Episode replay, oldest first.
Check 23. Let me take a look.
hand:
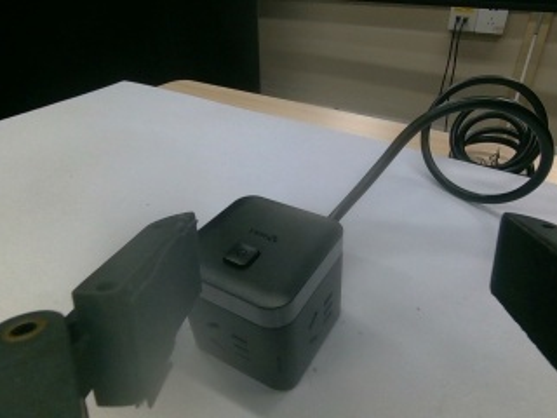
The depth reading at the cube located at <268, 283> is 144 millimeters.
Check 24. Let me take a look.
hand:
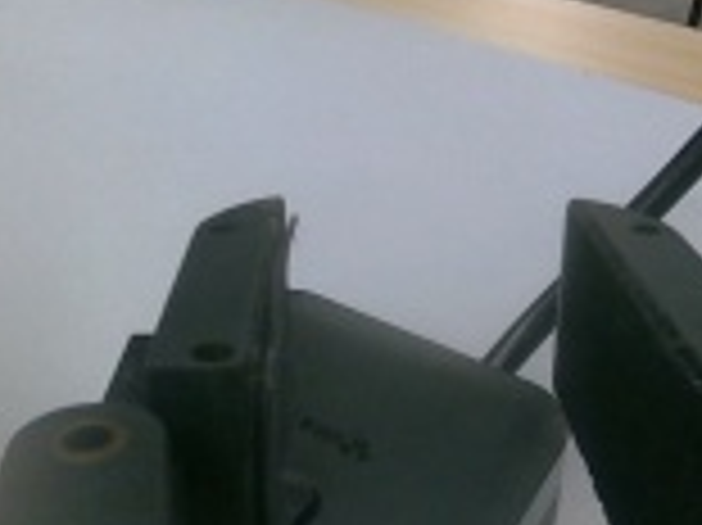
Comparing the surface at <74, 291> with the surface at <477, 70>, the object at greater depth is the surface at <477, 70>.
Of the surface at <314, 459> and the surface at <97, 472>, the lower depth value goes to the surface at <97, 472>.
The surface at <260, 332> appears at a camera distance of 84 millimeters.
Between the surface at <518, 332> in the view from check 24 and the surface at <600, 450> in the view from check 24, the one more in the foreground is the surface at <600, 450> in the view from check 24.
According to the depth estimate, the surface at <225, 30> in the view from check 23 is 1111 millimeters from the camera.
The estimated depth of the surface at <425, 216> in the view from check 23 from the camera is 262 millimeters.
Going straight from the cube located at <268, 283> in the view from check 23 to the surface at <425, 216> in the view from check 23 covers 161 millimeters.
